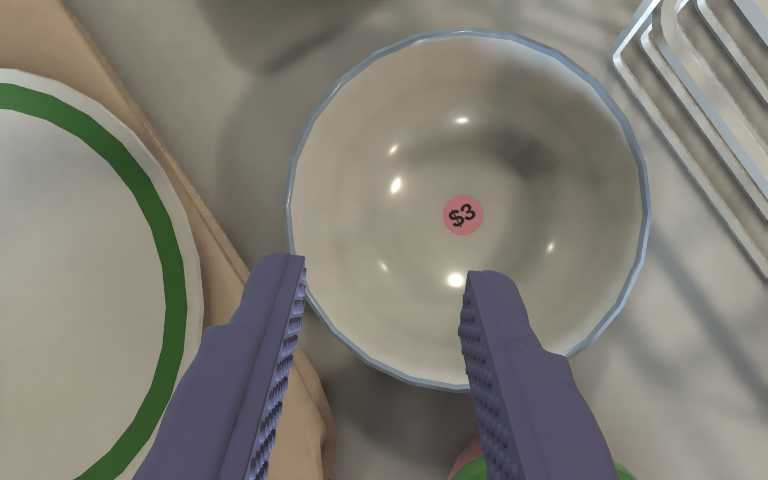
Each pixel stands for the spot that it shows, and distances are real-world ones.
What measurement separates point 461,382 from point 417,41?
0.507 feet

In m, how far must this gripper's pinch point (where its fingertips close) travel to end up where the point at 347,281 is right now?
0.188

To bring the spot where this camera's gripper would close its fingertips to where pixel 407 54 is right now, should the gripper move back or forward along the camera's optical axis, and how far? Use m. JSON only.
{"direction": "forward", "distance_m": 0.157}

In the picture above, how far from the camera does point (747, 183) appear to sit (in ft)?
1.174

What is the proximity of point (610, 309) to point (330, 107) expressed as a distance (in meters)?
0.155

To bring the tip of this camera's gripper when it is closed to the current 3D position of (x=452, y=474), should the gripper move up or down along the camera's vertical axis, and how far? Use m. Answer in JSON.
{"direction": "down", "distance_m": 0.102}

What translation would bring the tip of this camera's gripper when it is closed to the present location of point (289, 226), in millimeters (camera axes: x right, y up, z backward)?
(-43, 19, -157)

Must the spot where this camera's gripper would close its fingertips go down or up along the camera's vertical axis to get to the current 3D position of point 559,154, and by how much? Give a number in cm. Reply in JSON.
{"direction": "up", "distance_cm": 5.6}

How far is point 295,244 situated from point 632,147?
156mm

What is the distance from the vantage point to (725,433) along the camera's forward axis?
363 mm

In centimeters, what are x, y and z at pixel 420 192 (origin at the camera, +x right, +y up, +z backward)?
(2.0, 2.6, -38.0)

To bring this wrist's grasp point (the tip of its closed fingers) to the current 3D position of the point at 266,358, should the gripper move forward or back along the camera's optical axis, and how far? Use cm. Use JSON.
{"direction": "back", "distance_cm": 4.8}

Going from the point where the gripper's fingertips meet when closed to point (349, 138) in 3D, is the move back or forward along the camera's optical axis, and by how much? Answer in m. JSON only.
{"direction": "forward", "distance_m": 0.186}

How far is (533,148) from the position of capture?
36.2 cm

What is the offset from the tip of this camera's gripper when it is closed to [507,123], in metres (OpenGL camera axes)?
(0.063, 0.072, -0.194)

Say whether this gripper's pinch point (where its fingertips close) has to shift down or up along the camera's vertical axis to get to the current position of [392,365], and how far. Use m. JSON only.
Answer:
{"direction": "down", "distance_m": 0.044}

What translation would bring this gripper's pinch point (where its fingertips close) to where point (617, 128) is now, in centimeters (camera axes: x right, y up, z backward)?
(10.3, 6.2, -14.3)

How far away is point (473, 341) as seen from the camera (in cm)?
14.9

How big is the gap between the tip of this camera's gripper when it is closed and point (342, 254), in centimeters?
19.3

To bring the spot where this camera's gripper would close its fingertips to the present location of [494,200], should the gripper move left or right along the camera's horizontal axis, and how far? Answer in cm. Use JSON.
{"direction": "right", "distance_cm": 5.9}
